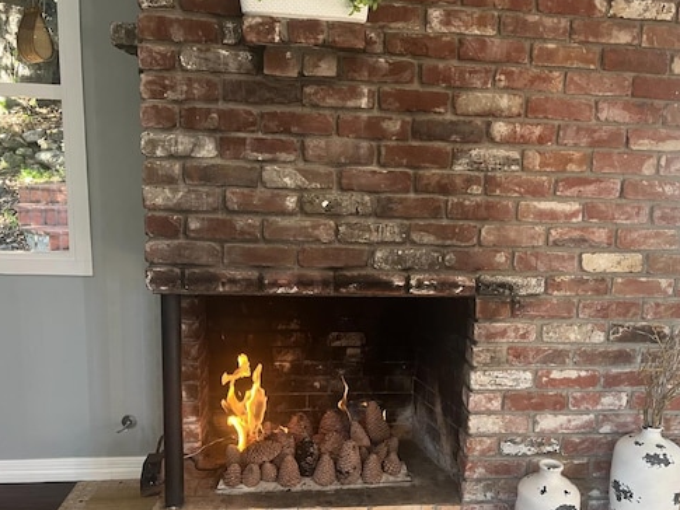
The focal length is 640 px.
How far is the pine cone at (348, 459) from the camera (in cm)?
221.7
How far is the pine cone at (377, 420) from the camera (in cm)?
245.7
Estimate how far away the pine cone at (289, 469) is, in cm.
215.8
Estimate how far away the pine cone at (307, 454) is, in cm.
223.9
